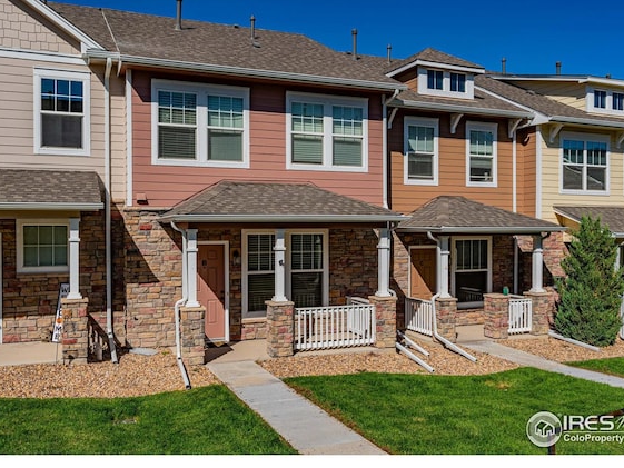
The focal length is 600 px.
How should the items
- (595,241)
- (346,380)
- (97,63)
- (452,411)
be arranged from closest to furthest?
(452,411), (346,380), (97,63), (595,241)

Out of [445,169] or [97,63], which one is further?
[445,169]

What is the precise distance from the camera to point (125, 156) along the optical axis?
12359mm

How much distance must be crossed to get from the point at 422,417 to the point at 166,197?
22.9 feet

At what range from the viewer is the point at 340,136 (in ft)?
46.0

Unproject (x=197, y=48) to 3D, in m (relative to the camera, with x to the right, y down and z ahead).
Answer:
(-2.60, -4.21, 13.49)

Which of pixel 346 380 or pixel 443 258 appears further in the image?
pixel 443 258

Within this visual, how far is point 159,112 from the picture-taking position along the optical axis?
485 inches

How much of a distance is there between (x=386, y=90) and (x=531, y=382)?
7.28m

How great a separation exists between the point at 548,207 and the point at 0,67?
45.4ft

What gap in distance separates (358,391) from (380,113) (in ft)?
24.1

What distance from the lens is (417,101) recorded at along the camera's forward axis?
15.1 meters

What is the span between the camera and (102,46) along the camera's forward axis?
12157 mm

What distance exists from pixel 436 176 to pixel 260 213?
6.25 meters

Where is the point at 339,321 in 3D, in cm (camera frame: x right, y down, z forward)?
(63, 200, 1362)

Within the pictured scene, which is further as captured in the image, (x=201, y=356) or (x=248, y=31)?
(x=248, y=31)

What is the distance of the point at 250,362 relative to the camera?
11.2m

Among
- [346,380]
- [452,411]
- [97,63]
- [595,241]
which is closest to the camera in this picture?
[452,411]

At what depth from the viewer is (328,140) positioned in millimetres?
13908

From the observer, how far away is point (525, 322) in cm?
1472

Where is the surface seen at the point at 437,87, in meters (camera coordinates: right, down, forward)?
(3.43, -4.01, 16.32)

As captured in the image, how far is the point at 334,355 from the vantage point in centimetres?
1194

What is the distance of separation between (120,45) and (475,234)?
913cm
